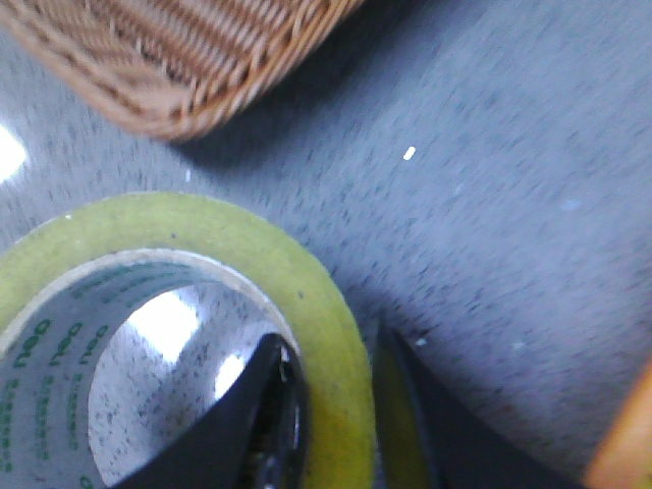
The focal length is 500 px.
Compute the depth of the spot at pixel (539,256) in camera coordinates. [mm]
around 229 millimeters

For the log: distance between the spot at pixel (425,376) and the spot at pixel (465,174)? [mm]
around 171 millimeters

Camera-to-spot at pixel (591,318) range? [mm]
around 218 millimeters

